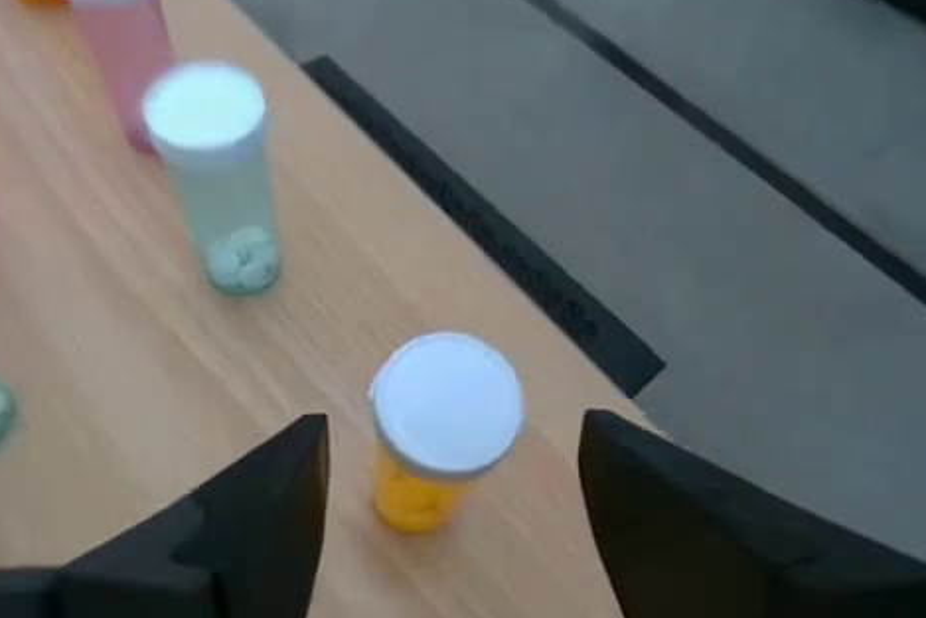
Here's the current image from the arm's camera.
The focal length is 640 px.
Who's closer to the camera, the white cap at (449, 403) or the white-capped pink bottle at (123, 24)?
white cap

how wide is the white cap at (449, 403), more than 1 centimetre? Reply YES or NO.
YES

